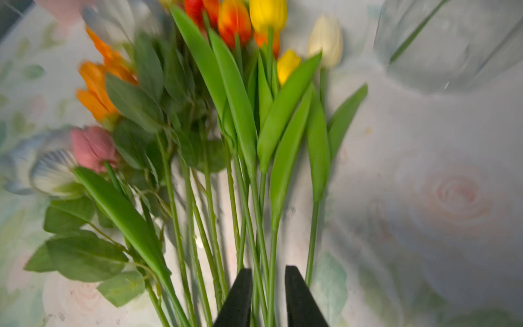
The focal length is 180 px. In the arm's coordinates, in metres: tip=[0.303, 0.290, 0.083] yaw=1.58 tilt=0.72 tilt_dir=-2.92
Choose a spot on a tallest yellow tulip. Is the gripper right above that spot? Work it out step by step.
Tallest yellow tulip: at (274, 19)
Where the gripper would land: (280, 249)
Gap right in the picture ≈ 0.003 m
Gap up in the picture ≈ 0.192 m
Picture right, in the arm's axes = (cos(yaw), sin(yaw)) = (cos(1.58), sin(1.58)) = (-0.009, 1.000)
Picture up, in the arm's axes = (-sin(yaw), cos(yaw)) = (-1.000, -0.009)
Move = gap right · picture right + gap up · picture up = 0.003 · (-0.009, 1.000) + 0.192 · (-1.000, -0.009) = (-0.192, 0.001) m
Target = tip + move = (0.303, 0.290) + (-0.192, 0.001) = (0.111, 0.291) m
Length of the move = √((-0.192)² + 0.001²) = 0.192 m
Lined up (within 0.02 m)? 0.192 ≥ 0.02, so no
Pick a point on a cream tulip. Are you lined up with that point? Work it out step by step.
Cream tulip: at (325, 40)
Where the gripper would land: (280, 249)
Gap right in the picture ≈ 0.050 m
Gap up in the picture ≈ 0.183 m
Picture right, in the arm's axes = (cos(yaw), sin(yaw)) = (cos(1.58), sin(1.58)) = (-0.009, 1.000)
Picture up, in the arm's axes = (-sin(yaw), cos(yaw)) = (-1.000, -0.009)
Move = gap right · picture right + gap up · picture up = 0.050 · (-0.009, 1.000) + 0.183 · (-1.000, -0.009) = (-0.183, 0.048) m
Target = tip + move = (0.303, 0.290) + (-0.183, 0.048) = (0.120, 0.338) m
Length of the move = √((-0.183)² + 0.048²) = 0.189 m
Lined up (within 0.02 m)? 0.189 ≥ 0.02, so no
